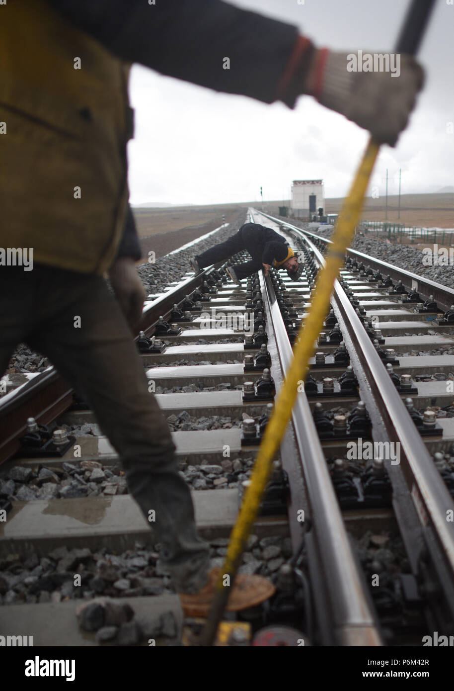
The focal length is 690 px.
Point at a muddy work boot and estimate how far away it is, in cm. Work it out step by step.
Position in the image: (237, 598)
Edge pixels: (182, 603), (274, 586)
Apparent size = sqrt((274 - 182)**2 + (603 - 586)**2) = 94 px
Real size ~ 25.0 cm
Depth = focal length * real size / apparent size = 690 * 25.0 / 94 = 183.5 cm
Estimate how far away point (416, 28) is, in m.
1.399
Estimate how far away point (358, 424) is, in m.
2.688
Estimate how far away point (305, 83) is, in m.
1.492
